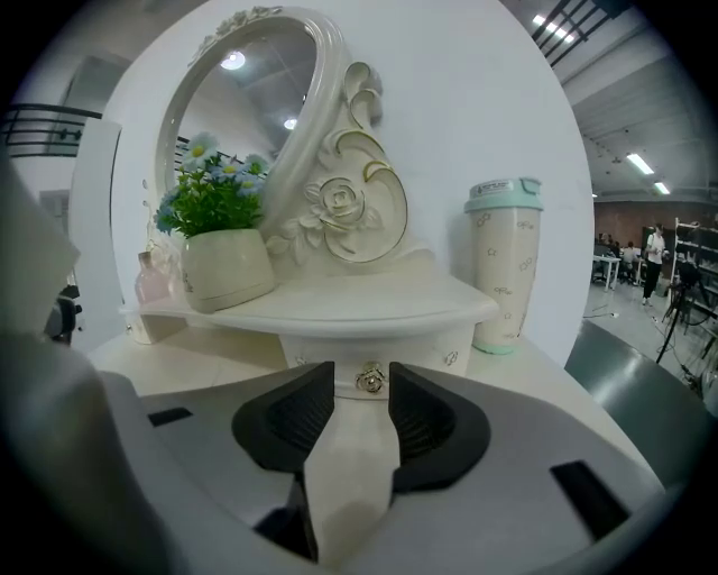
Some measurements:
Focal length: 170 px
For this image, determine the depth of the small drawer. Give it in cm. Tell me briefly. The small drawer sits 13.2 cm from the camera.
Find the depth of the spot at pixel column 293, row 207. Give it in cm. Answer in a sentence. Looking through the camera, the spot at pixel column 293, row 207 is about 21.7 cm away.
I want to know how far the spot at pixel column 496, row 345 is from the raised shelf at column 336, row 300. Give it in cm. Answer in a sentence. The Euclidean distance from the spot at pixel column 496, row 345 to the raised shelf at column 336, row 300 measures 18.6 cm.
What distance is the spot at pixel column 370, row 413 from the camera at, in cm? Answer in a sentence. The scene depth at the spot at pixel column 370, row 413 is 12.2 cm.
